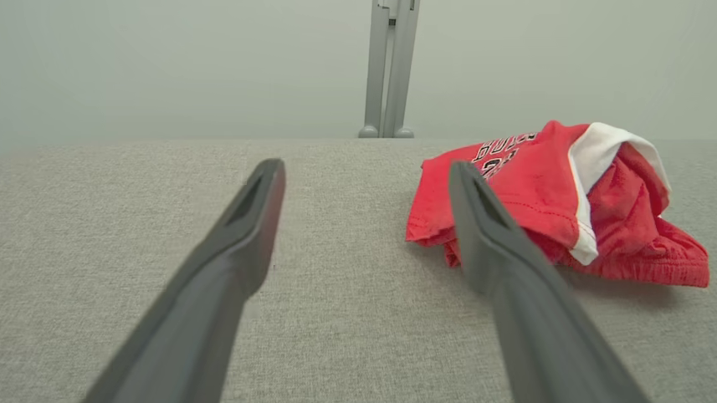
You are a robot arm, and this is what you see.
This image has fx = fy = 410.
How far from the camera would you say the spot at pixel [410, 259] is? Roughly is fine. 303mm
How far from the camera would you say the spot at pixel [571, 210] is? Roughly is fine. 220mm
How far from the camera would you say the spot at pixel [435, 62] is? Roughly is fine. 745mm
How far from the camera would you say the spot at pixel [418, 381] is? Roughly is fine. 233mm
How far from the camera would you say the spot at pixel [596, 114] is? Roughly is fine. 858mm
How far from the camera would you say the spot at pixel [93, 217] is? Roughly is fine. 323mm
